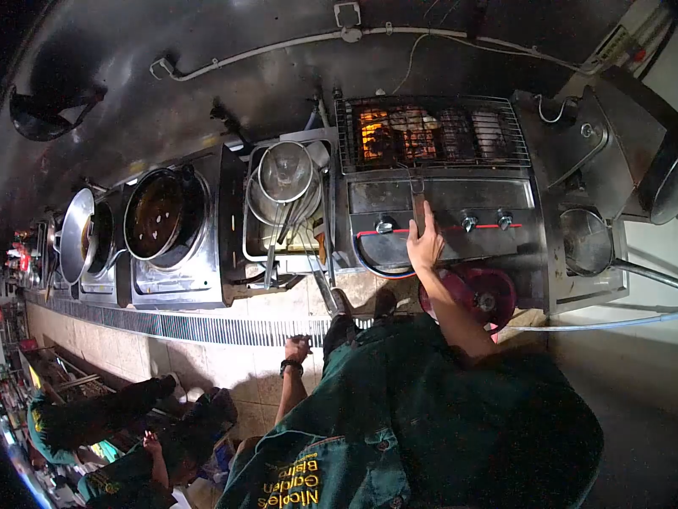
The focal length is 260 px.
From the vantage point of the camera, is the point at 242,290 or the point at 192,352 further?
the point at 192,352

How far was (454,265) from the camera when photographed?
814mm

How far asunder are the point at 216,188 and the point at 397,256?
0.656m

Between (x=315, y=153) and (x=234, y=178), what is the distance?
34.6cm

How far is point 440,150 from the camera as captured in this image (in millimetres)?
623

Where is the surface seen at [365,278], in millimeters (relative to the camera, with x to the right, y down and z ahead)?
(144, 132, 1431)

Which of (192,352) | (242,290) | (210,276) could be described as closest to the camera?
(210,276)

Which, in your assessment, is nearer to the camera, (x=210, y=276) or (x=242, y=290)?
(x=210, y=276)

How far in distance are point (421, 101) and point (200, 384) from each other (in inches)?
77.49

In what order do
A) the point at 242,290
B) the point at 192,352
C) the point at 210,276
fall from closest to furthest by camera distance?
the point at 210,276
the point at 242,290
the point at 192,352

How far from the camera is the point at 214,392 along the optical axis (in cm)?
135.5

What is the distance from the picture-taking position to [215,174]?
83.1cm

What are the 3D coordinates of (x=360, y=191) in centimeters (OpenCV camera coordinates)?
(5.6, -16.3, 65.9)

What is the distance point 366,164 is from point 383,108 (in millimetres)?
187

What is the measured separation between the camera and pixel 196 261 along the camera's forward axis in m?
0.824

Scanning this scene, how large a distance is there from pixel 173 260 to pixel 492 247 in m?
1.097

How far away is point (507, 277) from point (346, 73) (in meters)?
1.021

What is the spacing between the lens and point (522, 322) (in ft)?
4.169

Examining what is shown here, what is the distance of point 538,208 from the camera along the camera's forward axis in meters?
0.634

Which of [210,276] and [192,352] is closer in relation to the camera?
[210,276]

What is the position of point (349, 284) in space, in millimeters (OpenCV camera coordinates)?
(57, 165, 1459)

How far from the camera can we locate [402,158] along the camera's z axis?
62.7 cm

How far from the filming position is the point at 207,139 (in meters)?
1.167
